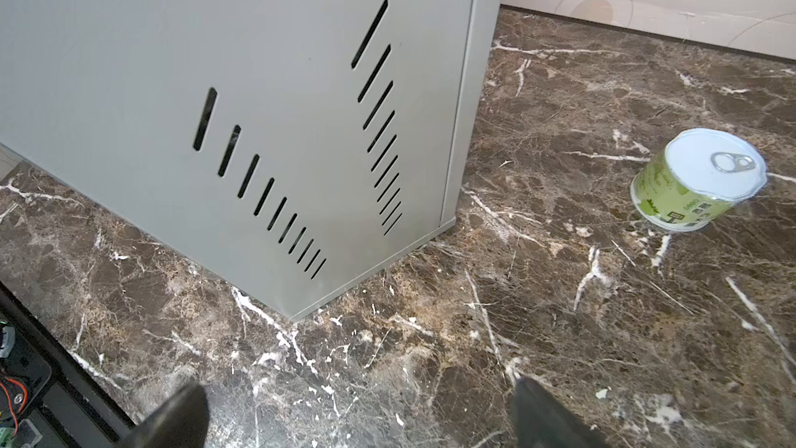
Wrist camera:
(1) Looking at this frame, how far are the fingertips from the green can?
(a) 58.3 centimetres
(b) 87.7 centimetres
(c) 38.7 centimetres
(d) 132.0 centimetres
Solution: c
